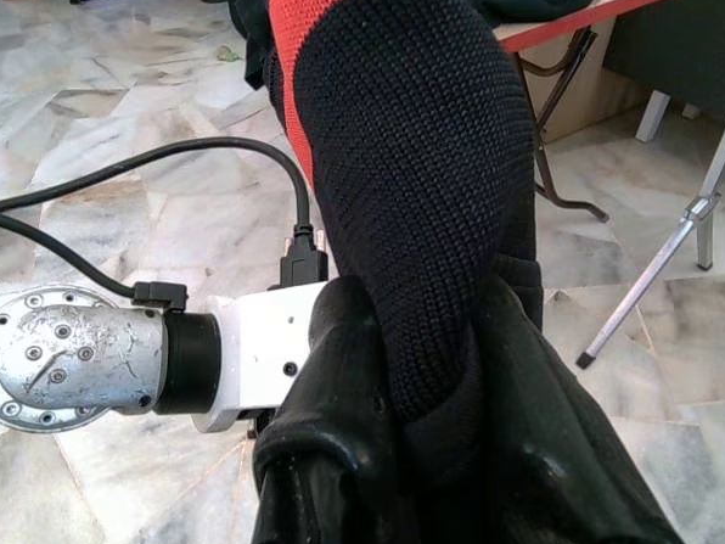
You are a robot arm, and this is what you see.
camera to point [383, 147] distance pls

Roughly 6.4 centimetres from the viewpoint.

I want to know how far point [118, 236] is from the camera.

It's roughly 138.5 centimetres from the lens.

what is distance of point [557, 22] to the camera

About 54.8 centimetres.

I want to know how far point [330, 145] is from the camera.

It's roughly 6.9 centimetres from the lens.

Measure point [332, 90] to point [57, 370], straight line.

Around 20.2 centimetres.

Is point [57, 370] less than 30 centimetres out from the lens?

Yes.

